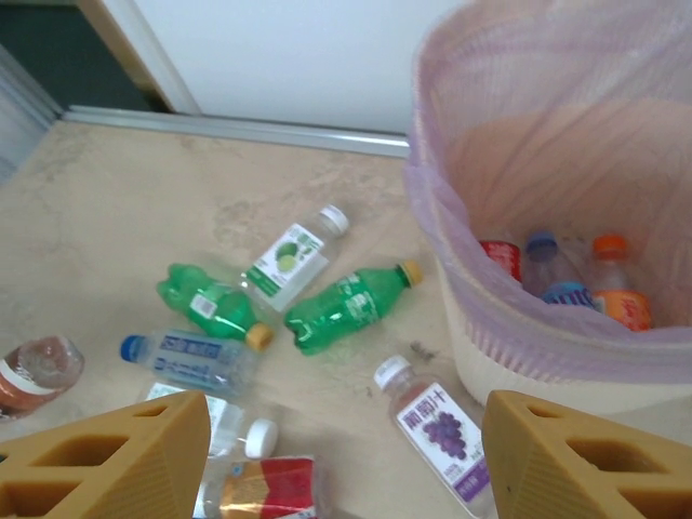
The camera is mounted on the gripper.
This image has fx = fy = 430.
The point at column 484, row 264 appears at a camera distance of 7 inches.
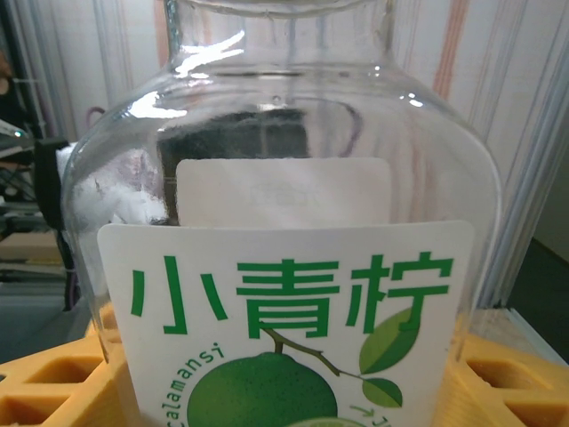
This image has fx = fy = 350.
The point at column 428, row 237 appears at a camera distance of 2 inches.
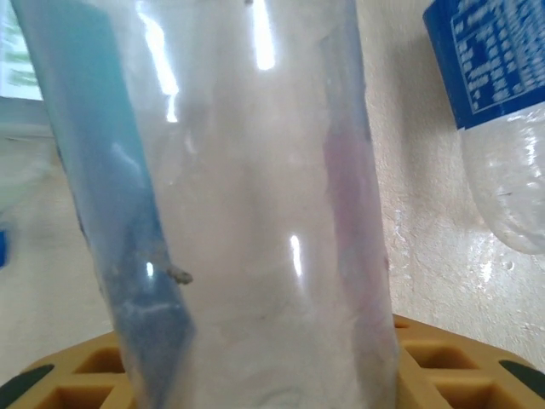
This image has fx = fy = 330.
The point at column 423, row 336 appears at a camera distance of 3 inches.
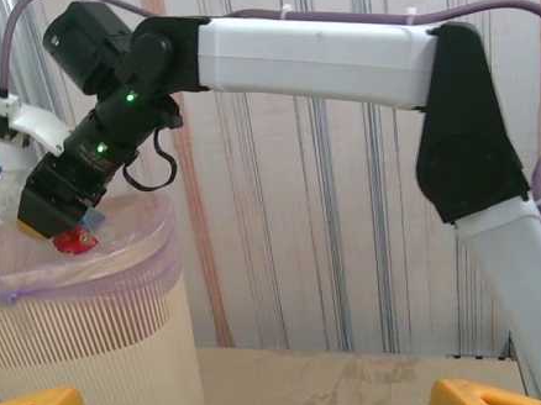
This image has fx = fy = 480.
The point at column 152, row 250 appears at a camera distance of 19 inches.
